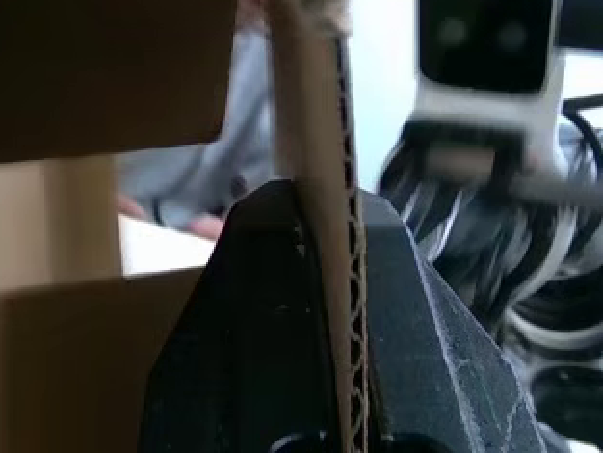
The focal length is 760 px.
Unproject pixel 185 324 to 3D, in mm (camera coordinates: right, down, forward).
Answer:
(-11, 9, 70)

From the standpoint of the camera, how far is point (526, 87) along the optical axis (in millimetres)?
222

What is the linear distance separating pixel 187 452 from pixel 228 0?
0.252 ft

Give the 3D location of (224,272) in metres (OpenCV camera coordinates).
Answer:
(-0.008, 0.004, 0.074)

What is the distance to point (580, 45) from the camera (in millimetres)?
218

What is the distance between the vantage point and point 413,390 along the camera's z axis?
0.064m

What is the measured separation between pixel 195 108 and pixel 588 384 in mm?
311

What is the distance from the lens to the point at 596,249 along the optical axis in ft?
1.116

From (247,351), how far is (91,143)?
8.2 cm

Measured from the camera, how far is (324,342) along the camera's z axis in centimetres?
6.8

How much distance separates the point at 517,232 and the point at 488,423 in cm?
17.7

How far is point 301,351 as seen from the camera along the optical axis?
0.067 meters

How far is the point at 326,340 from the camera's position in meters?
0.068

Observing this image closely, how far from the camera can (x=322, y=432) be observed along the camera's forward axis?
0.206 feet

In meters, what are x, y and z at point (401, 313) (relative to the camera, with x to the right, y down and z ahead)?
(0.009, 0.008, 0.069)

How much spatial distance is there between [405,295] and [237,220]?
1.9 centimetres

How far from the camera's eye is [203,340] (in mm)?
68
